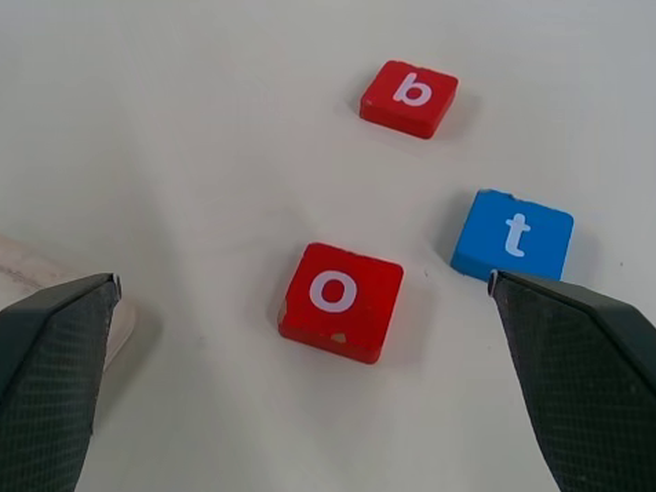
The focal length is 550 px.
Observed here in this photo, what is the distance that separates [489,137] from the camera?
21.5 centimetres

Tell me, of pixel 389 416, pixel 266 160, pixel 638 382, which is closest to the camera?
pixel 638 382

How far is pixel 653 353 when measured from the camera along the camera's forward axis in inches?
2.79

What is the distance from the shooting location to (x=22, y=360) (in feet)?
0.206

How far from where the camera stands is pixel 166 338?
0.165 meters

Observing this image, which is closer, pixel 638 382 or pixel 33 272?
pixel 638 382

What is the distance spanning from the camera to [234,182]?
0.675 ft

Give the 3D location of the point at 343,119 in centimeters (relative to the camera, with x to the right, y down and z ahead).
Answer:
(0.6, -5.2, 22.5)

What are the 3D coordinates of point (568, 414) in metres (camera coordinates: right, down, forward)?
(0.035, 0.024, 0.081)

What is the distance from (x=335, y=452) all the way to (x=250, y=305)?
0.053 metres

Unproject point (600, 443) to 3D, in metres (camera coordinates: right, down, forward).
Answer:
(0.036, 0.026, 0.074)

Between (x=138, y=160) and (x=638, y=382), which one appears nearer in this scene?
(x=638, y=382)

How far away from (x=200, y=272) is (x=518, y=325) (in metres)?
0.113

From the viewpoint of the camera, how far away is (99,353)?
0.092m

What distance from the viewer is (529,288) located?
0.308 ft

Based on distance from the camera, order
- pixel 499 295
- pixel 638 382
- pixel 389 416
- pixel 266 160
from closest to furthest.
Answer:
1. pixel 638 382
2. pixel 499 295
3. pixel 389 416
4. pixel 266 160

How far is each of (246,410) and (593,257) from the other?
12.0 centimetres

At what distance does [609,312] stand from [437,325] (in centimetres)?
9.0

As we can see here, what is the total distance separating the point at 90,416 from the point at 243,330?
0.274ft

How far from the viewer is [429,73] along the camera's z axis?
0.225 meters

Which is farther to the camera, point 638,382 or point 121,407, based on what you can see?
point 121,407

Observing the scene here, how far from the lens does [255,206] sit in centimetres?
19.8

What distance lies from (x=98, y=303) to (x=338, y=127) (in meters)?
0.150
